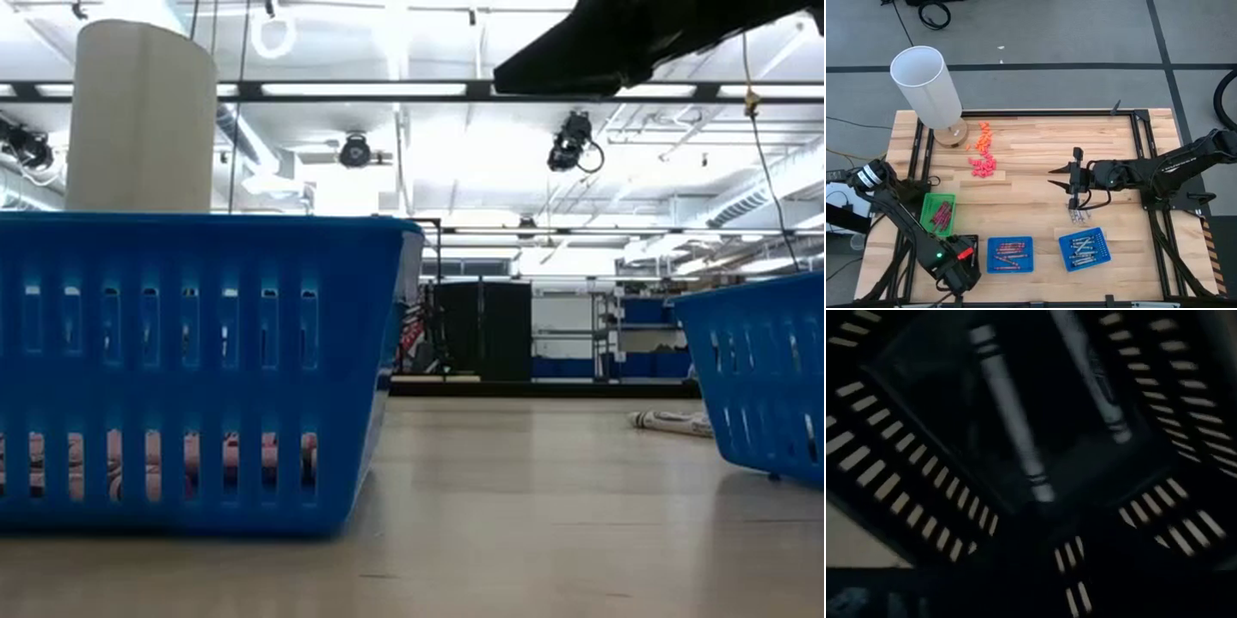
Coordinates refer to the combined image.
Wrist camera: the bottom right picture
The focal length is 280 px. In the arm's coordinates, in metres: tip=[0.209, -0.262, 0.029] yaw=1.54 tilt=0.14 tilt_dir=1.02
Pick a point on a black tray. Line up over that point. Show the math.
Black tray: pixel (890, 473)
Where the gripper would land: (1048, 478)
Gap right in the image ≈ -0.064 m
Gap up in the image ≈ 0.018 m
Image right, in the arm's axes = (cos(yaw), sin(yaw)) = (cos(1.54), sin(1.54)) = (0.031, 1.000)
Image up, in the arm's axes = (-sin(yaw), cos(yaw)) = (-1.000, 0.031)
Move = gap right × image right + gap up × image up = -0.064 × (0.031, 1.000) + 0.018 × (-1.000, 0.031) = (-0.020, -0.063) m
New position = tip + move = (0.209, -0.262) + (-0.020, -0.063) = (0.189, -0.325) m
Distance to move = √((-0.020)² + (-0.063)²) = 0.066 m
Lined up before the move (within 0.02 m)? 0.066 ≥ 0.02, so no
